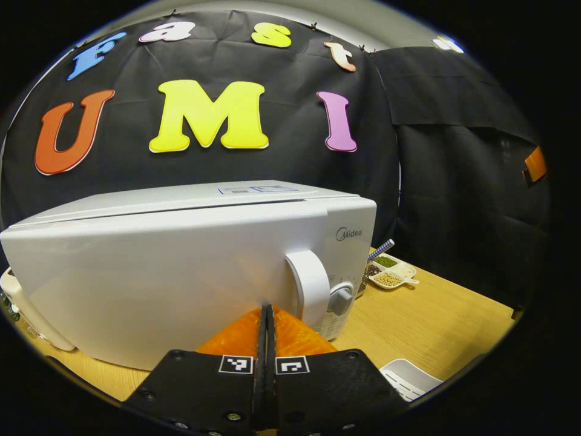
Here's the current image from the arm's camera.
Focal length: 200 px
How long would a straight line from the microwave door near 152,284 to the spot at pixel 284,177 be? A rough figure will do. Approx. 52 cm.
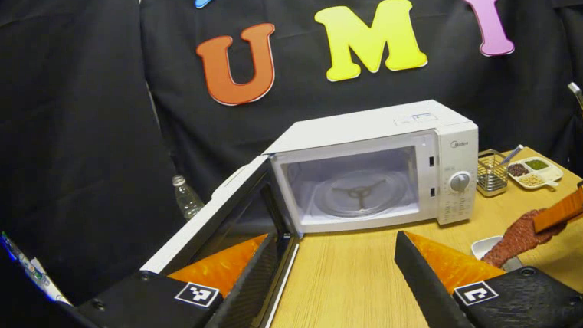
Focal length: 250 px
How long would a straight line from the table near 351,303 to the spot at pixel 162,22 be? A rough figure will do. Approx. 113 cm.
